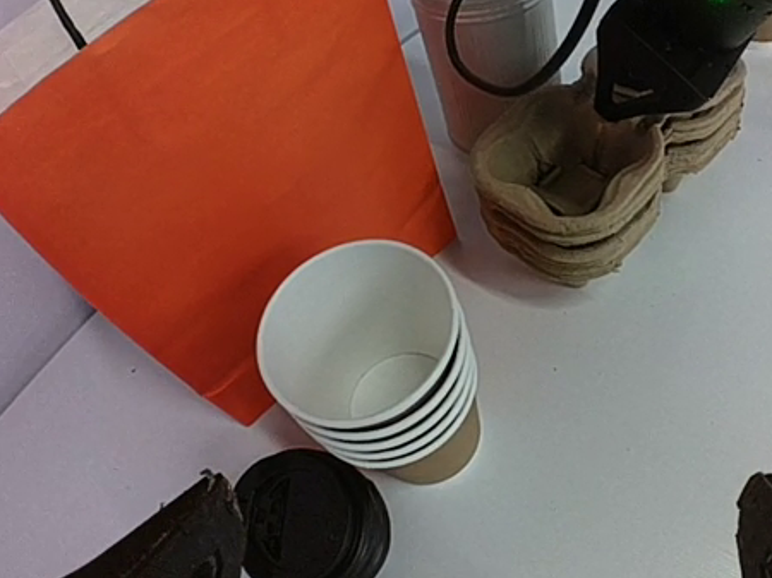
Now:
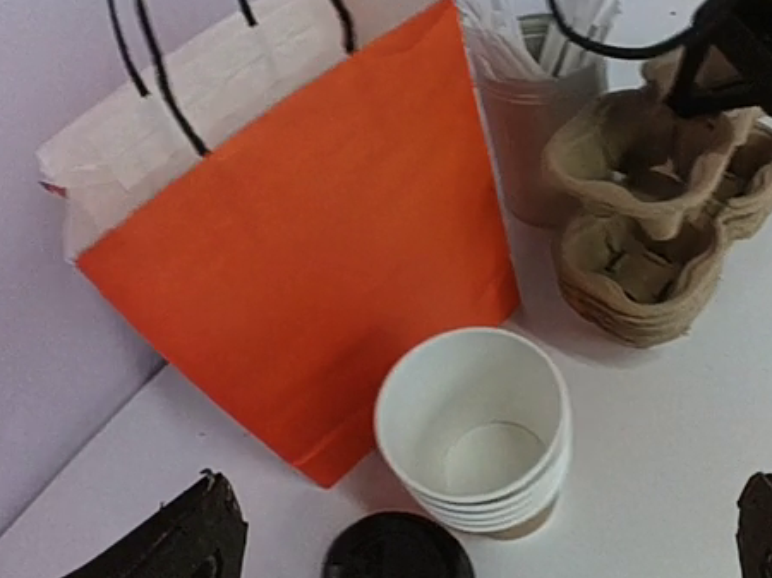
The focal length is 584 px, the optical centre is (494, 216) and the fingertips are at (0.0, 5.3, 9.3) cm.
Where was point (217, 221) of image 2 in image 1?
[95, 117]
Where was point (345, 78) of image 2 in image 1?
out of view
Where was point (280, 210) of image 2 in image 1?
[164, 109]
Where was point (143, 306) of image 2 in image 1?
[23, 208]
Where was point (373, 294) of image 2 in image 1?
[276, 208]
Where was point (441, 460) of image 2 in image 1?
[345, 392]
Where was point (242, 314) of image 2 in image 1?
[130, 222]
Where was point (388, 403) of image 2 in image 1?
[273, 322]
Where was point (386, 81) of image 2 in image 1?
out of view
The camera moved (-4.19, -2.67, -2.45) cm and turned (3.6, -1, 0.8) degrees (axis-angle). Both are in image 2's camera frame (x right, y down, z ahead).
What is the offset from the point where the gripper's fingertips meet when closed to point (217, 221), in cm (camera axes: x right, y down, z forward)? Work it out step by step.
Match in image 1: (95, 117)
Lens distortion: too large to triangulate
Depth by eye ≈ 22.5 cm
Right of the camera ≈ -11.6 cm
Down from the camera ≈ 0.2 cm
Offset = (right, down, depth) - fingertips = (-11.6, 0.2, 22.5) - (0.0, 5.3, 9.3) = (-11.6, -5.1, 13.2) cm
Would closing now pinch that exact spot? no
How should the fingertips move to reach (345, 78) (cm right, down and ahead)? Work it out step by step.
Match in image 1: out of view, so can't triangulate
Depth by eye ≈ 24.4 cm
Right of the camera ≈ -6.5 cm
Down from the camera ≈ -6.0 cm
Offset = (right, down, depth) - fingertips = (-6.5, -6.0, 24.4) - (0.0, 5.3, 9.3) = (-6.5, -11.3, 15.1) cm
Would closing now pinch that exact spot? no
